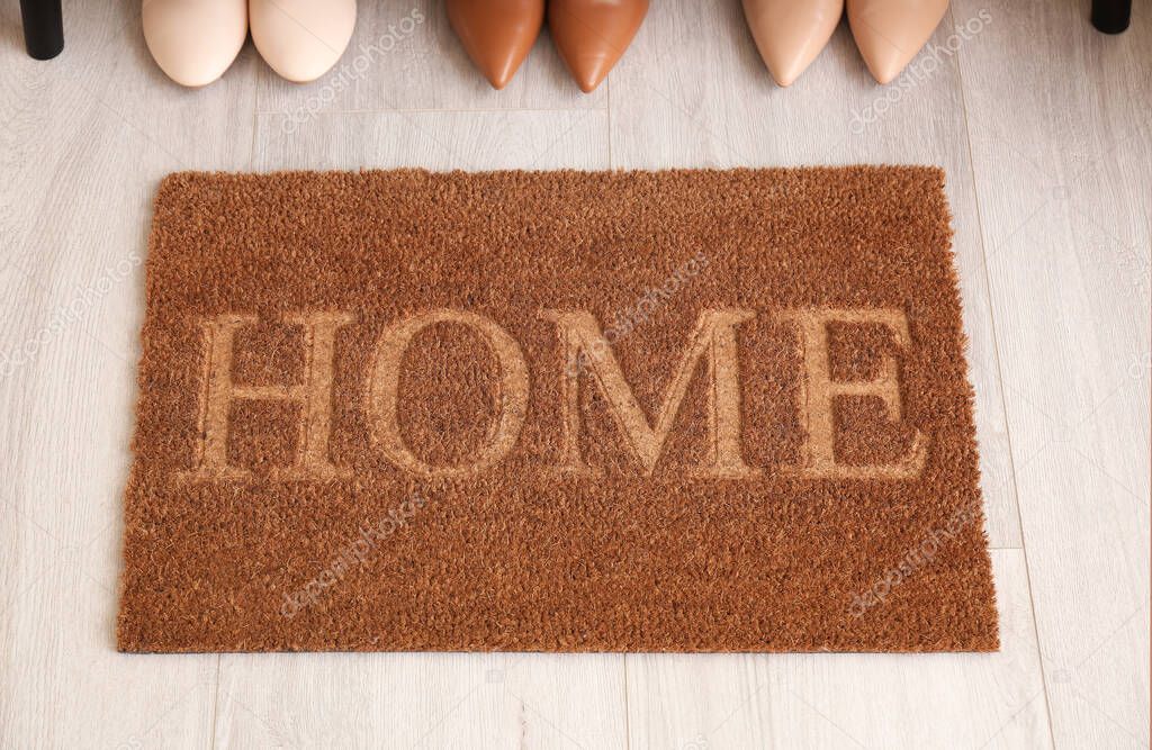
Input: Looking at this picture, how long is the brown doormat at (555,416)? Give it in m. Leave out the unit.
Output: 0.60
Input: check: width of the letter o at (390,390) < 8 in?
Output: Yes.
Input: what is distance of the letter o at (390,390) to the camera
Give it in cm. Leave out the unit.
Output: 102
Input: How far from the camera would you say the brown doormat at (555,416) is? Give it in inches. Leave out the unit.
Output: 40
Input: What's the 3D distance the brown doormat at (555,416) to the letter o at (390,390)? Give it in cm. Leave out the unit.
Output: 12
